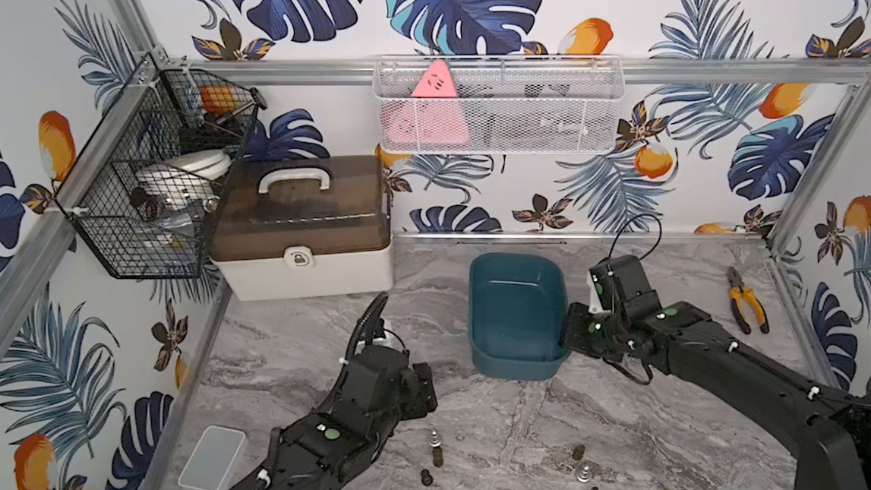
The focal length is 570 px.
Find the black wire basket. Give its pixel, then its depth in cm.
(146, 181), 81.6 cm
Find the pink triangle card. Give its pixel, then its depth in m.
(440, 125), 0.900 m
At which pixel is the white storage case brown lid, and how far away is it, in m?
(304, 227), 1.032 m
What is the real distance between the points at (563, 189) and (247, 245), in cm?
62.9
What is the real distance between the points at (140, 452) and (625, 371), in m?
0.79
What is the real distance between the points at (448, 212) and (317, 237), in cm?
32.2
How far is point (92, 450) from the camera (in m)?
0.81
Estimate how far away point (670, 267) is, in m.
1.20
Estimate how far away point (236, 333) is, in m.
1.09
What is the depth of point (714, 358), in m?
0.59
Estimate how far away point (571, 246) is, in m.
1.24
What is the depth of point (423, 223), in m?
1.27
